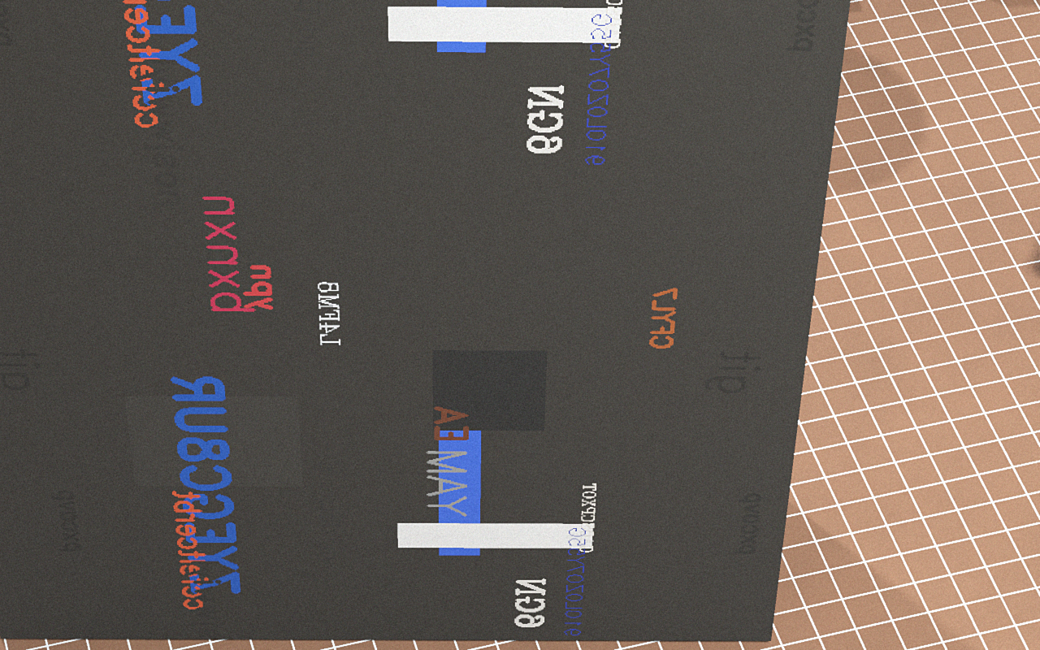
1. In this photo, does the point at (475, 515) lie less than 30 cm from the point the shot was taken from? Reply YES or NO.
NO
2. In this image, is the point at (140, 257) over 40 cm away from the camera? Reply YES or NO.
YES
3. Depth of the point at (249, 259) from the viewer in cm?
74.0
4. Judging from the image, how far is the point at (140, 257) from the point at (249, 259) in cm?
2.6
5. Work out how far the point at (32, 128) is from the camera's viewpoint. Answer in cm.
70.9
